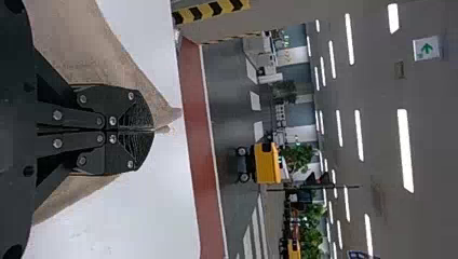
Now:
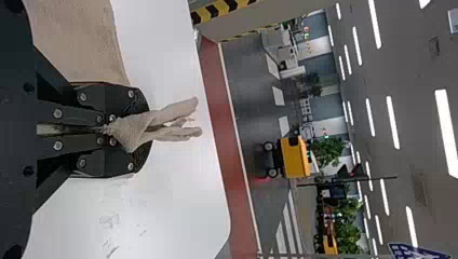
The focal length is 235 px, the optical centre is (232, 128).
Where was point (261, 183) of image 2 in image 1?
[232, 187]
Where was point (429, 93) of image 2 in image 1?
[392, 111]
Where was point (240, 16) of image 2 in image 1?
[225, 21]
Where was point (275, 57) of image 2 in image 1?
[255, 63]
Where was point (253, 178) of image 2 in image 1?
[224, 182]
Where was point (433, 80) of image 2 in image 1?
[397, 100]
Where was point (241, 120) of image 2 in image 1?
[216, 123]
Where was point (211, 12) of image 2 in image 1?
[194, 14]
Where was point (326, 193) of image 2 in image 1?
[294, 198]
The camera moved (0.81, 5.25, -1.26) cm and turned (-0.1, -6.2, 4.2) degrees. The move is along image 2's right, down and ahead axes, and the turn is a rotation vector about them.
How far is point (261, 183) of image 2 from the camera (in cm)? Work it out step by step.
Match in image 1: (232, 187)
Lens distortion: small
Corrected for the turn = (232, 187) rotated by (0.1, 6.2, -4.2) degrees = (262, 186)
Shift in y = 186 - 183 = 3 px, too small to triangulate
Estimated depth ≈ 412.2 cm
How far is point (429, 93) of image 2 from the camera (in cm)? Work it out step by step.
Match in image 1: (392, 111)
Lens distortion: small
Corrected for the turn = (392, 111) rotated by (0.1, 6.2, -4.2) degrees = (430, 95)
Shift in y = 95 - 93 = 2 px, too small to triangulate
Estimated depth ≈ 360.1 cm
